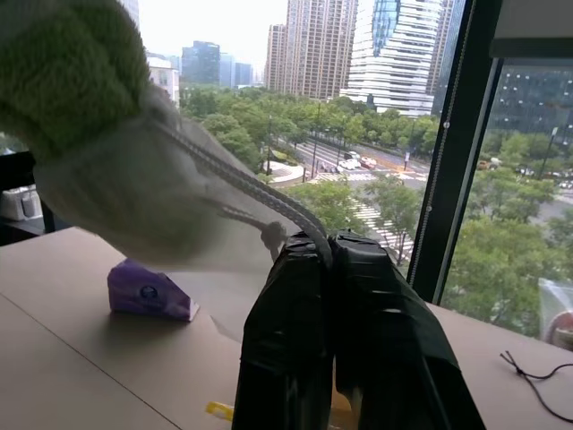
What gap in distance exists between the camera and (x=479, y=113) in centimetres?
69.4

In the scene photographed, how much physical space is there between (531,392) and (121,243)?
19.26 inches

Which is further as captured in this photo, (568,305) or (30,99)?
(568,305)

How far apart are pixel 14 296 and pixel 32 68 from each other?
0.542 m

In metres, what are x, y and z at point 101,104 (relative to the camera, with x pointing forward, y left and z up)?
(0.098, 0.050, 0.030)

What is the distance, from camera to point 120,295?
1.533ft

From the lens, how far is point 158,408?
341mm

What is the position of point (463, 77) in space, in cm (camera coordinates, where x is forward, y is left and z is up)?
(66.5, -34.7, 25.8)

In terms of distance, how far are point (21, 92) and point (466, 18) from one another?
2.501 feet

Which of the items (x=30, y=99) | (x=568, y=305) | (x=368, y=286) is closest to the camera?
(x=368, y=286)

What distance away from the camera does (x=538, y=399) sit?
1.297 ft

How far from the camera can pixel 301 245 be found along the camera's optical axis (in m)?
0.087

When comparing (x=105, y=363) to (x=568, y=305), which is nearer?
(x=105, y=363)

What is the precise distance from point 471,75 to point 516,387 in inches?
20.94

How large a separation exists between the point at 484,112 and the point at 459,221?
245 millimetres

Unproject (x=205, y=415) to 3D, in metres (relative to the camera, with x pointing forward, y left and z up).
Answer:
(0.335, 0.072, -0.194)

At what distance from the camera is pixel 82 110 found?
99mm

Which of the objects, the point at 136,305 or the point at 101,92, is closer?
the point at 101,92

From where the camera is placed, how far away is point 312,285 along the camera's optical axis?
0.232 feet

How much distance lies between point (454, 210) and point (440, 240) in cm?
7.7

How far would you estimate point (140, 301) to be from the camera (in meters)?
0.466

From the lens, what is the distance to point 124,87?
9.8cm

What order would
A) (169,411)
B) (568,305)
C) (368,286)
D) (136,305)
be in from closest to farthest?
1. (368,286)
2. (169,411)
3. (136,305)
4. (568,305)
